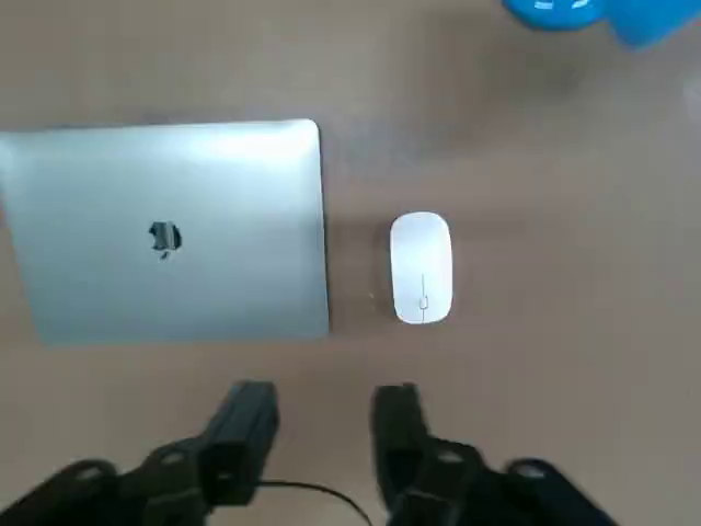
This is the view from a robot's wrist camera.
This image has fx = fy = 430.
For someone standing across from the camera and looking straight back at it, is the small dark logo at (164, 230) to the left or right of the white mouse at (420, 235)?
right
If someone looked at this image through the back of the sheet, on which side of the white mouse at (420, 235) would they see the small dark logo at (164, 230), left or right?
right
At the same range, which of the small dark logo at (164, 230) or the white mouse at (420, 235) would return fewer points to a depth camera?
the small dark logo
